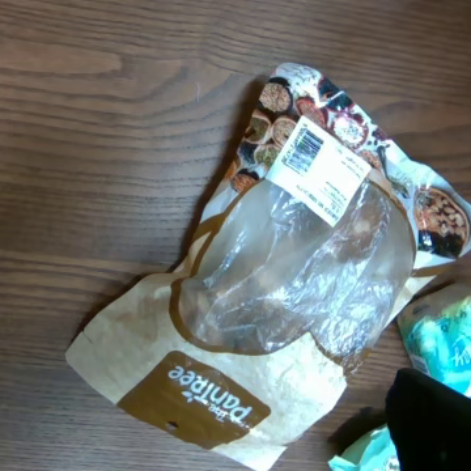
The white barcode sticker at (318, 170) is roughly 1.8 inches across.
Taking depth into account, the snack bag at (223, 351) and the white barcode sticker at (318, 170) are 4.2 inches apart.
